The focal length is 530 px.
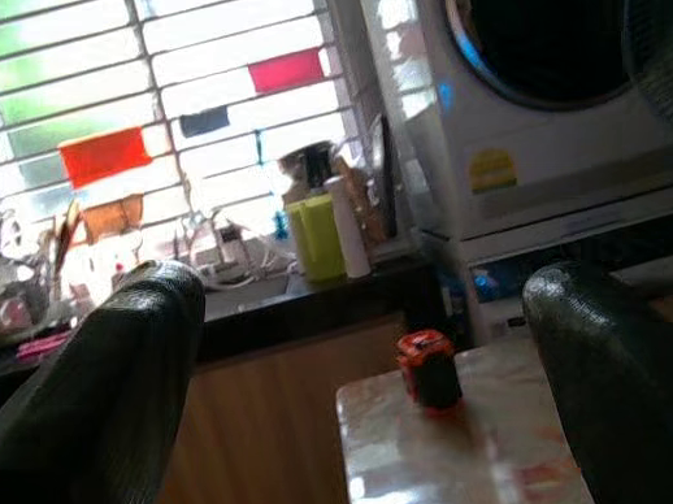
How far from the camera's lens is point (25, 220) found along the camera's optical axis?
149.5 cm

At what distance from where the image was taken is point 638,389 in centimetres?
6.7

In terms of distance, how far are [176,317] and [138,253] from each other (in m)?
1.556

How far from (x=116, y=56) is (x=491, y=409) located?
1.389 meters

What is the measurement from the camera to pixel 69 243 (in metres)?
1.514

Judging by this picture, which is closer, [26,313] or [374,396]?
[374,396]

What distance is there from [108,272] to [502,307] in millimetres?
1106

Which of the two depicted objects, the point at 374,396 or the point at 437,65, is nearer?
the point at 374,396

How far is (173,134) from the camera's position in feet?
4.980

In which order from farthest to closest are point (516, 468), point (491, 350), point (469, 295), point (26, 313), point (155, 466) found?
1. point (26, 313)
2. point (469, 295)
3. point (491, 350)
4. point (516, 468)
5. point (155, 466)

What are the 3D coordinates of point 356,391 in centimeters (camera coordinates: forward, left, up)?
(83.4, -3.1, -22.1)

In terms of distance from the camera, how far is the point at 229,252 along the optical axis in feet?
5.010

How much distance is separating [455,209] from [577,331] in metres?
0.947

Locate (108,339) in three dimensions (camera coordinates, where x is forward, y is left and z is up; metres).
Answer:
(0.070, 0.030, -0.012)

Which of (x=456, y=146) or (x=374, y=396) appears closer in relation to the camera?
(x=374, y=396)

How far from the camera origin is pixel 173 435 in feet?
0.284

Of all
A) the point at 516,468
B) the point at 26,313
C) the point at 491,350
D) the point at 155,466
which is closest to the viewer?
the point at 155,466

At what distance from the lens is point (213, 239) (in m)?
1.527

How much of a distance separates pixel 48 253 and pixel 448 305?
3.621 feet

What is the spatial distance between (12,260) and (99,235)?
0.754ft

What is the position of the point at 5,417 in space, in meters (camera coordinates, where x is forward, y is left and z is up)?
(0.060, 0.038, -0.019)

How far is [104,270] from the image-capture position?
152.7 centimetres

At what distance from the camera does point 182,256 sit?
152.4 centimetres
